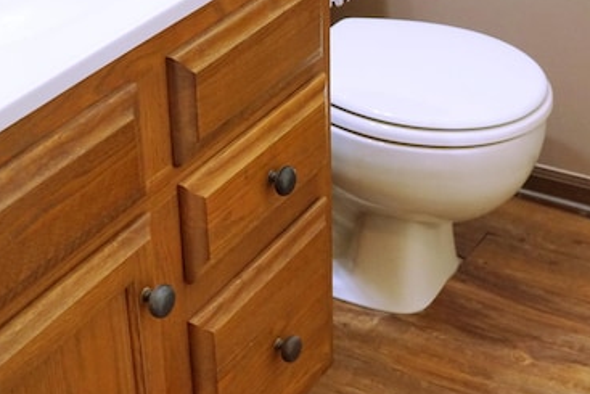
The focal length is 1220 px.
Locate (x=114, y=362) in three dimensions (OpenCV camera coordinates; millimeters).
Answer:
(-191, 175, 1308)

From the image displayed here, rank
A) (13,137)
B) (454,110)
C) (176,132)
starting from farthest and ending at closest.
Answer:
(454,110) → (176,132) → (13,137)

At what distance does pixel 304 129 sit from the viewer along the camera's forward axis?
155cm

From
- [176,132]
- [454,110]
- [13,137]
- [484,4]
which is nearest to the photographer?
[13,137]

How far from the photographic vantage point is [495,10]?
7.71 ft

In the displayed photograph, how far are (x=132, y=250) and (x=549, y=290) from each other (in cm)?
113

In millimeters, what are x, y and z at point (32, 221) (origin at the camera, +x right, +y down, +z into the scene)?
(-239, 22, 1131)

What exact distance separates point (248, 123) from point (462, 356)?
2.58ft

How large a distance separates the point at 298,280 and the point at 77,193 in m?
0.53

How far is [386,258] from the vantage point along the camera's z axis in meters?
2.15

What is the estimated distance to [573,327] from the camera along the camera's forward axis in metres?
2.12

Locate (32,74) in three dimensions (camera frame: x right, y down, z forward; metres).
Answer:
(-0.23, -0.11, 1.10)

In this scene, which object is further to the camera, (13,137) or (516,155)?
(516,155)

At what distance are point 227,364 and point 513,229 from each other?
103 centimetres

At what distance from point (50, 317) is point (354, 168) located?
0.85 meters

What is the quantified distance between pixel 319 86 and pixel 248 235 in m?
0.22

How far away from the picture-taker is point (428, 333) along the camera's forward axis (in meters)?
2.11

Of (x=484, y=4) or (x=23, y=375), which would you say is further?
(x=484, y=4)

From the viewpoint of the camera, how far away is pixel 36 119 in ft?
3.65

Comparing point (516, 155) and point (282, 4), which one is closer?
point (282, 4)

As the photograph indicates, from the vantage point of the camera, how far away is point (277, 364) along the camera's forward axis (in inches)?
65.1

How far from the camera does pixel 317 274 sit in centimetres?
170

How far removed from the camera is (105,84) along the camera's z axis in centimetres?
119
